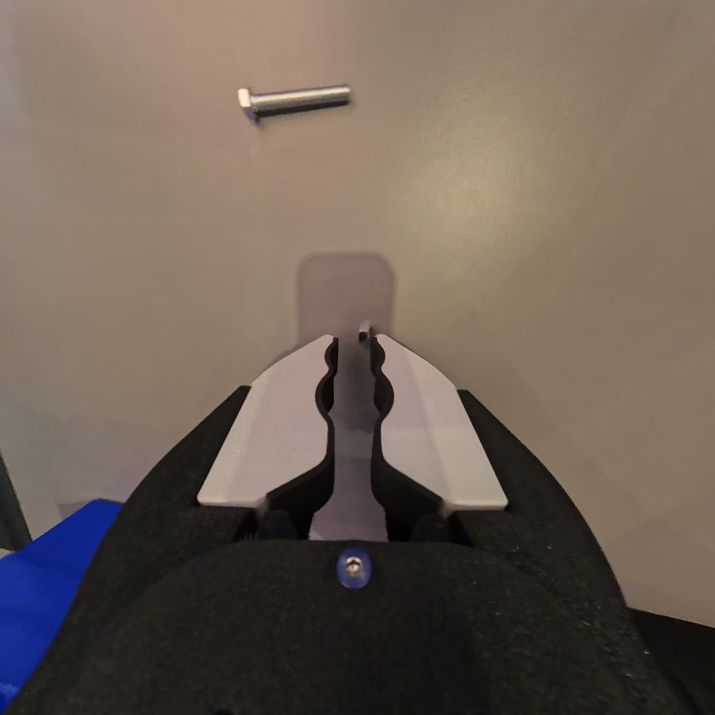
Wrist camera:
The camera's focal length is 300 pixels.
1. Between the surface at (28, 547) and the grey table near (542, 193), which is further from where the shot was taken?
surface at (28, 547)
2. Say which is more distant from the camera: the surface at (330, 143) or the surface at (610, 415).
surface at (610, 415)
3. Which lies at a shorter distance from the camera: the surface at (95, 210) or the hex-head bolt near (294, 101)?
hex-head bolt near (294, 101)
4. Need depth of the small nut near (364, 331) from the camera. Use cm. Digits only.
15.1
5. What's the distance from my viewpoint to the surface at (558, 96)? Use cm. Digits only.
11.5
6. How far into the scene is the surface at (243, 320), counting from the camera? Use cm. Digits only.
16.6
